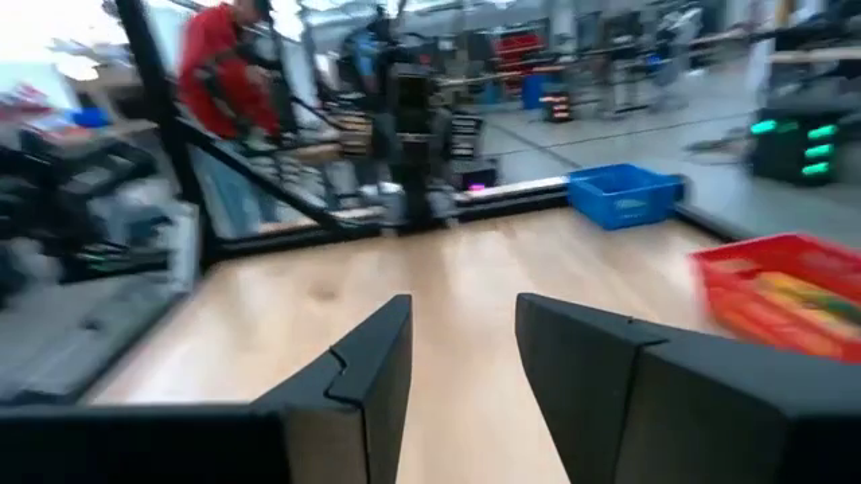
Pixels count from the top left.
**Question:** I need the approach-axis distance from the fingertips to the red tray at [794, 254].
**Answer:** 28.0 centimeters

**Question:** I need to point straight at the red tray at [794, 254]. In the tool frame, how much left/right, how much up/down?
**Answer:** right 33.0 centimeters, down 9.9 centimeters

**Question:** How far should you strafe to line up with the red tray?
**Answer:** right 33.0 centimeters

